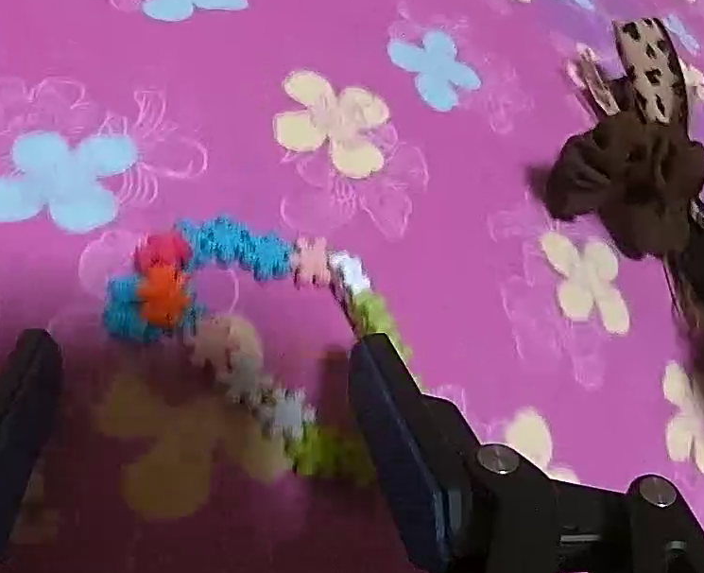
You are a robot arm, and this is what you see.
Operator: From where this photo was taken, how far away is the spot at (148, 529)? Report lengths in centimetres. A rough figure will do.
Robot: 11 centimetres
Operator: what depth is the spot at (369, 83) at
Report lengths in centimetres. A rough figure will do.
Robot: 19 centimetres
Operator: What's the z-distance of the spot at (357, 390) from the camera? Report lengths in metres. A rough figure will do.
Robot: 0.11 metres
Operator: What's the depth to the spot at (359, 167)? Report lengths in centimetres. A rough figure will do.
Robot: 17 centimetres
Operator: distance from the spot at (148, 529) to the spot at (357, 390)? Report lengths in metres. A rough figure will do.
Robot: 0.05 metres
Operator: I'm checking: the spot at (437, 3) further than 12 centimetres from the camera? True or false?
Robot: True
